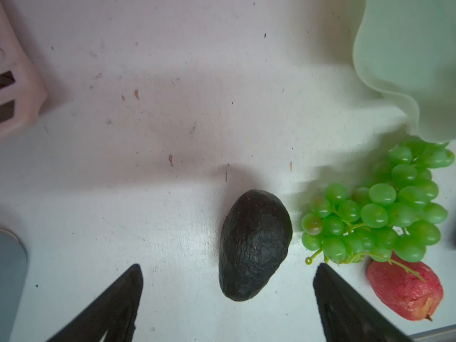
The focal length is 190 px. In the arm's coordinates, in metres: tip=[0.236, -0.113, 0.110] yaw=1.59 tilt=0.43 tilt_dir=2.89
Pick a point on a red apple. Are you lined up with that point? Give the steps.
Red apple: pixel (405, 293)
Spot straight below the gripper: (212, 216)
Error right in the image ≈ 0.177 m
Error up in the image ≈ -0.063 m
Image right, in the arm's axes = (cos(yaw), sin(yaw)) = (cos(1.59), sin(1.59)) = (-0.019, 1.000)
Image up, in the arm's axes = (-sin(yaw), cos(yaw)) = (-1.000, -0.019)
Move = error right × image right + error up × image up = 0.177 × (-0.019, 1.000) + (-0.063) × (-1.000, -0.019) = (0.060, 0.178) m
Target = tip + move = (0.236, -0.113) + (0.060, 0.178) = (0.296, 0.065) m
Length of the move = √(0.060² + 0.178²) = 0.188 m
Lined up (within 0.02 m)? 0.188 ≥ 0.02, so no
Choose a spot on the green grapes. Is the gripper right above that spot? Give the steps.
Green grapes: pixel (381, 213)
Spot straight below the gripper: (212, 216)
Error right in the image ≈ 0.132 m
Error up in the image ≈ 0.013 m
Image right, in the arm's axes = (cos(yaw), sin(yaw)) = (cos(1.59), sin(1.59)) = (-0.019, 1.000)
Image up, in the arm's axes = (-sin(yaw), cos(yaw)) = (-1.000, -0.019)
Move = error right × image right + error up × image up = 0.132 × (-0.019, 1.000) + 0.013 × (-1.000, -0.019) = (-0.016, 0.132) m
Target = tip + move = (0.236, -0.113) + (-0.016, 0.132) = (0.220, 0.019) m
Length of the move = √((-0.016)² + 0.132²) = 0.133 m
Lined up (within 0.02 m)? 0.133 ≥ 0.02, so no
